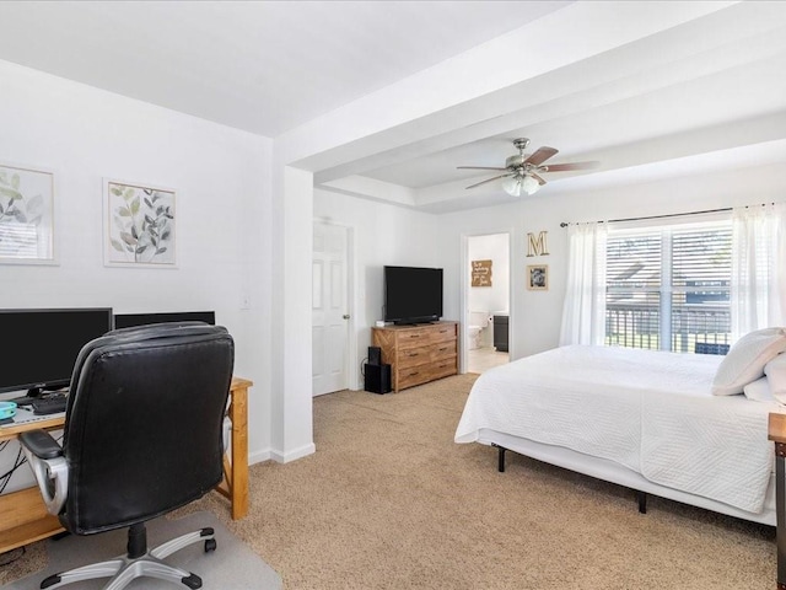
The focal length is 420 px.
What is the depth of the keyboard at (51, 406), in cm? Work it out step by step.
Opposite edges: (31, 407), (66, 402)
Actual span ≈ 15.6 cm
Span in pixels = sqrt((66 - 31)^2 + (407 - 402)^2) = 35 px
Distance = focal length * actual span / span in pixels = 420 * 15.6 / 35 = 187.2 cm
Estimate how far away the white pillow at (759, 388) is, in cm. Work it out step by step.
Opposite edges: (743, 394), (772, 394)
Actual span ≈ 14.7 cm
Span in pixels = 772 - 743 = 29 px
Distance = focal length * actual span / span in pixels = 420 * 14.7 / 29 = 212.9 cm
